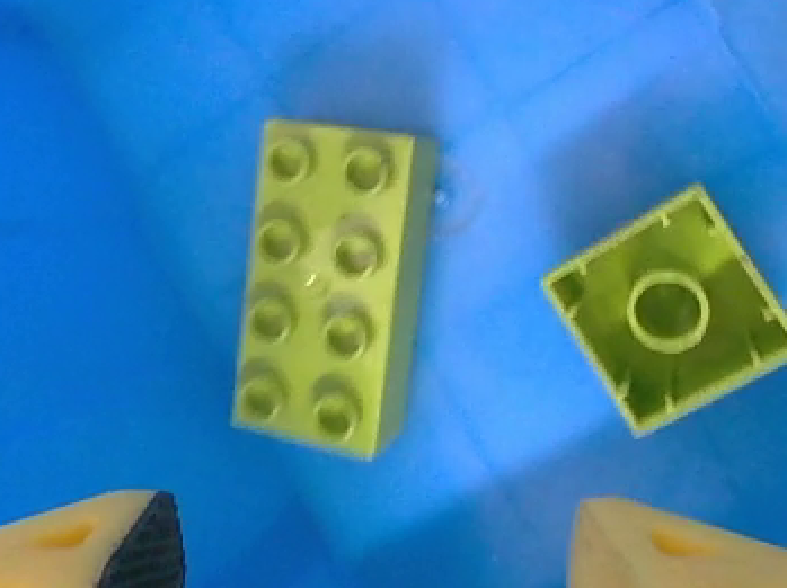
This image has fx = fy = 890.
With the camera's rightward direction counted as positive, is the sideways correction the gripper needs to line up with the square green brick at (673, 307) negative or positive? positive
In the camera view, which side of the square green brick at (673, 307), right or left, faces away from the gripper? right
